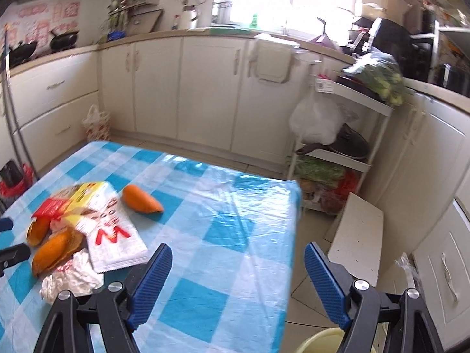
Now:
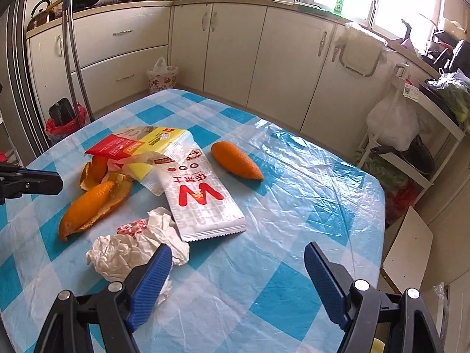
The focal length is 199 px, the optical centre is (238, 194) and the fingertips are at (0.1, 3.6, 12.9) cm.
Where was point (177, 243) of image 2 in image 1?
[92, 274]
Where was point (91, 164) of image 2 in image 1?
[35, 223]
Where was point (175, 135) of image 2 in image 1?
[96, 189]
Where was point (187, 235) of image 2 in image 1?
[99, 267]
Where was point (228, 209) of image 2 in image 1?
[133, 245]
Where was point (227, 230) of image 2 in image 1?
[131, 262]
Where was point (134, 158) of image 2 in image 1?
[67, 213]
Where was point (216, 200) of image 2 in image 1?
[124, 238]
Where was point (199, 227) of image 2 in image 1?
[107, 260]
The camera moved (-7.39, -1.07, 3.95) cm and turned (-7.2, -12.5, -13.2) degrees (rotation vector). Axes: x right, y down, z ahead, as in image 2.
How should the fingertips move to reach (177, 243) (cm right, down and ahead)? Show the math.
Match in image 1: (92, 274)
Lens distortion: too large to triangulate
Estimated depth: about 14.5 cm
Right of the camera: about -4.7 cm
Down from the camera: about 3.8 cm
Offset = (right, down, depth) - fingertips = (-4.7, 3.8, 14.5) - (0.1, 3.6, 12.9) = (-4.8, 0.2, 1.6) cm
If I closed now, would that point be between the fingertips? no
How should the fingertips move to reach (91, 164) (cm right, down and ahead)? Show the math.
Match in image 1: (35, 223)
Lens distortion: too large to triangulate
Estimated depth: about 18.7 cm
Right of the camera: about -17.5 cm
Down from the camera: about -3.6 cm
Offset = (right, down, depth) - fingertips = (-17.5, -3.6, 18.7) - (0.1, 3.6, 12.9) = (-17.6, -7.2, 5.8) cm
If I closed now, would that point be between the fingertips? no
